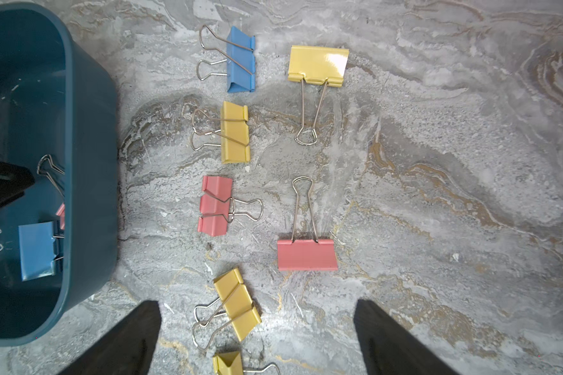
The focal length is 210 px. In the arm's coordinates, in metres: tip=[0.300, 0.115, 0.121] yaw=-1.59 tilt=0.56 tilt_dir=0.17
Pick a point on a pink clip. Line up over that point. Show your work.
Pink clip: at (302, 254)
Where the gripper would land: (274, 256)
Offset right in the picture ≈ 0.026 m
Offset up in the picture ≈ 0.004 m
Picture right, in the arm's axes = (cos(yaw), sin(yaw)) = (cos(-1.59), sin(-1.59)) = (-0.019, -1.000)
Picture up, in the arm's axes = (-sin(yaw), cos(yaw)) = (1.000, -0.019)
Move = offset right · picture right + offset up · picture up = 0.026 · (-0.019, -1.000) + 0.004 · (1.000, -0.019) = (0.004, -0.026) m
New position = tip + move = (0.300, 0.115) + (0.004, -0.026) = (0.304, 0.089) m
Length of the move = √(0.004² + (-0.026)²) = 0.026 m
Lined up before the move (within 0.02 m)? 0.026 ≥ 0.02, so no
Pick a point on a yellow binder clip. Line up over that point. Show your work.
Yellow binder clip: at (234, 132)
Where the gripper would land: (274, 256)
Offset right in the picture ≈ -0.036 m
Offset up in the picture ≈ 0.107 m
Picture right, in the arm's axes = (cos(yaw), sin(yaw)) = (cos(-1.59), sin(-1.59)) = (-0.019, -1.000)
Picture up, in the arm's axes = (-sin(yaw), cos(yaw)) = (1.000, -0.019)
Move = offset right · picture right + offset up · picture up = -0.036 · (-0.019, -1.000) + 0.107 · (1.000, -0.019) = (0.108, 0.034) m
New position = tip + move = (0.300, 0.115) + (0.108, 0.034) = (0.408, 0.149) m
Length of the move = √(0.108² + 0.034²) = 0.113 m
Lined up before the move (within 0.02 m)? 0.113 ≥ 0.02, so no
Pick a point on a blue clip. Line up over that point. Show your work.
Blue clip: at (240, 80)
Where the gripper would land: (274, 256)
Offset right in the picture ≈ -0.030 m
Offset up in the picture ≈ 0.154 m
Picture right, in the arm's axes = (cos(yaw), sin(yaw)) = (cos(-1.59), sin(-1.59)) = (-0.019, -1.000)
Picture up, in the arm's axes = (-sin(yaw), cos(yaw)) = (1.000, -0.019)
Move = offset right · picture right + offset up · picture up = -0.030 · (-0.019, -1.000) + 0.154 · (1.000, -0.019) = (0.155, 0.027) m
New position = tip + move = (0.300, 0.115) + (0.155, 0.027) = (0.455, 0.142) m
Length of the move = √(0.155² + 0.027²) = 0.157 m
Lined up before the move (within 0.02 m)? 0.157 ≥ 0.02, so no
